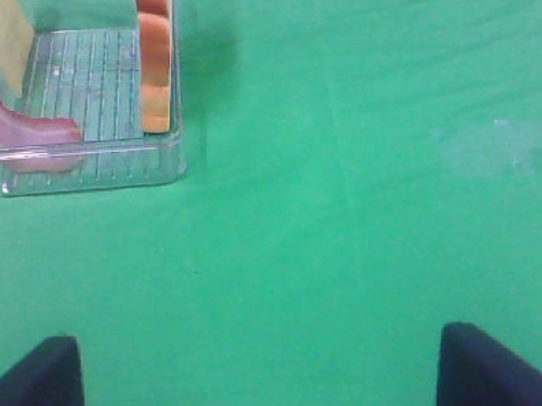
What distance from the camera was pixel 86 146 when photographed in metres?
0.431

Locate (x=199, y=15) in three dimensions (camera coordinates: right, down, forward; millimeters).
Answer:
(-60, -157, 572)

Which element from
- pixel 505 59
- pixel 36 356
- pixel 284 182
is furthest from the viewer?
pixel 505 59

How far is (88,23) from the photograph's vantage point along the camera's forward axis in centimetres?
56.3

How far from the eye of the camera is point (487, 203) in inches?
17.70

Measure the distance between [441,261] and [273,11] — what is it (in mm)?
271

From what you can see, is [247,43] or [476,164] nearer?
[476,164]

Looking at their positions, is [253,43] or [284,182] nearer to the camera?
[284,182]

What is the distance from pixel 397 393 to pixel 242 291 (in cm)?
10.4

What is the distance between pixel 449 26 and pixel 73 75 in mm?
303

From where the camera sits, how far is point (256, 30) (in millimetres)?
559

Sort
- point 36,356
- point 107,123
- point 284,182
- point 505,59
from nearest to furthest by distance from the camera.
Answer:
point 36,356 → point 284,182 → point 107,123 → point 505,59

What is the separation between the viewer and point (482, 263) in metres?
0.420

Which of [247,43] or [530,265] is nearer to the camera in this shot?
[530,265]

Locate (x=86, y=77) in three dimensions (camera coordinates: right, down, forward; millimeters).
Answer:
(-142, -97, 523)

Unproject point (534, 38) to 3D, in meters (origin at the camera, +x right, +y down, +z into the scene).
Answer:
(0.209, -0.131, 0.554)

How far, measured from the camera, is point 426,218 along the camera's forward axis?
441mm

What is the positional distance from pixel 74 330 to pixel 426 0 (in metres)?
0.396

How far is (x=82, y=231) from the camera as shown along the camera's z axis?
43.3cm

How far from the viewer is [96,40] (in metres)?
0.551

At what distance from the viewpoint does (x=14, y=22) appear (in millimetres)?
513

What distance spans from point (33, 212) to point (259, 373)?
18.5 cm

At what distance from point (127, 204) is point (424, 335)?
20.3 centimetres
